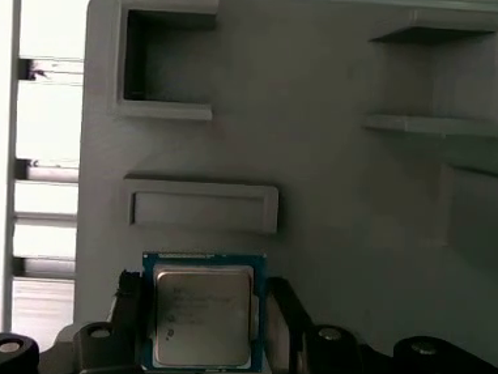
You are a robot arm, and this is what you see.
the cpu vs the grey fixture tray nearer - the cpu
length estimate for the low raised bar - 6 centimetres
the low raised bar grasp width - 2 centimetres
